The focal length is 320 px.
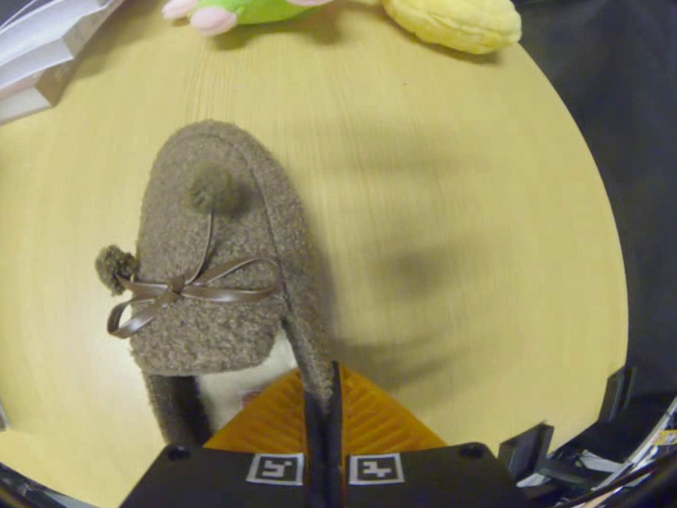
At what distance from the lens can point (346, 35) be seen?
0.833 feet

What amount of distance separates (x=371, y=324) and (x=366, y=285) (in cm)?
2.7

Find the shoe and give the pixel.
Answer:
[216,267]

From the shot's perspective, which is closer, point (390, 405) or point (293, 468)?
point (293, 468)

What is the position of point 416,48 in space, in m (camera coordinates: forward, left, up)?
(0.266, -0.086, 0.254)

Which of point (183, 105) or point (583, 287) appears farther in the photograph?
point (583, 287)

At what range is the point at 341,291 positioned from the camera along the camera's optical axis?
0.19m

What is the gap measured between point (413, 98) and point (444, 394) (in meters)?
0.27

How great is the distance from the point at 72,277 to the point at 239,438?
16.2 cm

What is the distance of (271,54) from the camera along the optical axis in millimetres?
231

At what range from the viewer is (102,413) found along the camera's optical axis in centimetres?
13.2

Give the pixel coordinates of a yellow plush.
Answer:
(450,8)

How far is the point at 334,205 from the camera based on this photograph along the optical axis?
20.1 centimetres

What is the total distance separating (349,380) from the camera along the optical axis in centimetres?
12.9

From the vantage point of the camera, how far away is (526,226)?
23.4cm

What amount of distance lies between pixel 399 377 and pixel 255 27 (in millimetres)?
379

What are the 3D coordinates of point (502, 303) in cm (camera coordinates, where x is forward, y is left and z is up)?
(20.8, -12.0, -4.2)

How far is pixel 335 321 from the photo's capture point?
18.0cm

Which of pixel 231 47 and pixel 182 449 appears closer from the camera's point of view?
pixel 182 449

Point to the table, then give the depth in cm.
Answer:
(458, 208), 22.3 cm
